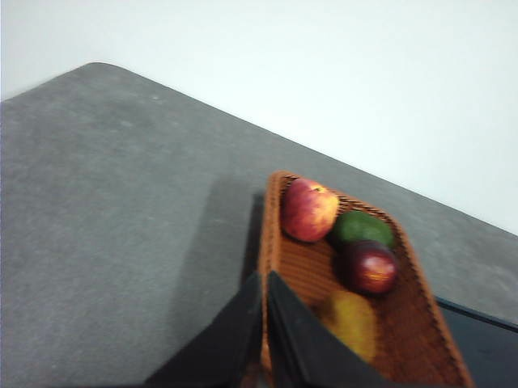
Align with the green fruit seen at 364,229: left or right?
Right
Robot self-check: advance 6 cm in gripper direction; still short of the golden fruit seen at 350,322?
Yes
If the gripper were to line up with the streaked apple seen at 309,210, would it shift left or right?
Right
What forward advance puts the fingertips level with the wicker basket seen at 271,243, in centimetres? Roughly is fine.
21 cm
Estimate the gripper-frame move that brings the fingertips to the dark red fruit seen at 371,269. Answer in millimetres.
Right: 113 mm; down: 143 mm; forward: 236 mm
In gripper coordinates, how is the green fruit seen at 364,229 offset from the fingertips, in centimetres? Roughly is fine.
Right: 12 cm; down: 13 cm; forward: 30 cm
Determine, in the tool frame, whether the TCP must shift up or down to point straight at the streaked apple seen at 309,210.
Down
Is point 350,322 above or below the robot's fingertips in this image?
Below
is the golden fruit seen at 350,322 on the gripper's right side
Yes
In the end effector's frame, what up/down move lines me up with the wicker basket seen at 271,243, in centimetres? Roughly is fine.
Down: 10 cm
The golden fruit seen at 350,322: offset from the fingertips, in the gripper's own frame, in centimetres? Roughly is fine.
Right: 7 cm; down: 14 cm; forward: 15 cm
